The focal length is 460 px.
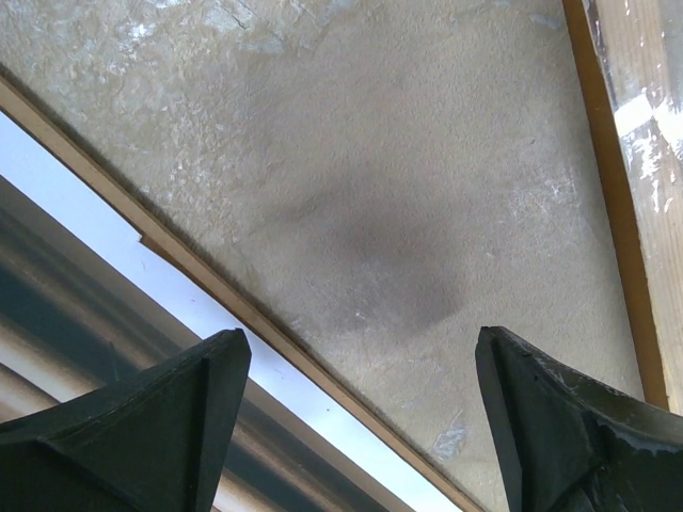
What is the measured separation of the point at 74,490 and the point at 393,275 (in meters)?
0.108

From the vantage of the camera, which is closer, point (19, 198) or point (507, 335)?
point (507, 335)

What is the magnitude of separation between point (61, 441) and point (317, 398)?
0.381 ft

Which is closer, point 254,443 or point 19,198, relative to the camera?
point 19,198

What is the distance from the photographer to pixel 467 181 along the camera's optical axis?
143 millimetres

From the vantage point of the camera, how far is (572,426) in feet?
0.256

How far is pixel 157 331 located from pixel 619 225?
0.163 m

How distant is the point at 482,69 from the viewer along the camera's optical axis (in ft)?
0.425

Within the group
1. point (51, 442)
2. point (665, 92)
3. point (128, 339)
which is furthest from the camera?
point (128, 339)

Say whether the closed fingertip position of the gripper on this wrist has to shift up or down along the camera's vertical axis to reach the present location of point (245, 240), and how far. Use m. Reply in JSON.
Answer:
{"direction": "up", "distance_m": 0.032}

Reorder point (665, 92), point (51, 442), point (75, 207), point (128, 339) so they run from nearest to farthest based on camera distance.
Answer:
point (51, 442), point (665, 92), point (75, 207), point (128, 339)

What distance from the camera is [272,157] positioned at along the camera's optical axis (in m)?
0.144

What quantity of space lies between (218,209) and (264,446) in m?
0.100

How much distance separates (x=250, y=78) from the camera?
0.444ft

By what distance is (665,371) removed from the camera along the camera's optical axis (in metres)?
0.158

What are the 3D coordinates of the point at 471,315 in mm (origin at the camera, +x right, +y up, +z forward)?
(47, -22, 163)

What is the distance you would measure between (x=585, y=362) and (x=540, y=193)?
0.241 feet

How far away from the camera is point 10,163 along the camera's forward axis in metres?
0.145

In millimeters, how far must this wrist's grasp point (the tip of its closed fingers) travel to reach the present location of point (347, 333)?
22

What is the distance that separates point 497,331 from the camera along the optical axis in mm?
140

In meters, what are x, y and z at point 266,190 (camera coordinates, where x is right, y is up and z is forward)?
(-0.023, 0.021, 0.149)

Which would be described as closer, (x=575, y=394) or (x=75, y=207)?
(x=575, y=394)

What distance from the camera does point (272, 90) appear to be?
0.447 ft

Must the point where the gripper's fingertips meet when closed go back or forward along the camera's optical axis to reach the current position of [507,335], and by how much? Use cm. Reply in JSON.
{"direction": "back", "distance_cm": 1.9}

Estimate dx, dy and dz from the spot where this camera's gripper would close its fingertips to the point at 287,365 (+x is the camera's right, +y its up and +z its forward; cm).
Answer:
(-2.7, -1.4, 2.3)

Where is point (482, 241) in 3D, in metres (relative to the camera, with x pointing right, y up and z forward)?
(0.048, 0.005, 0.151)
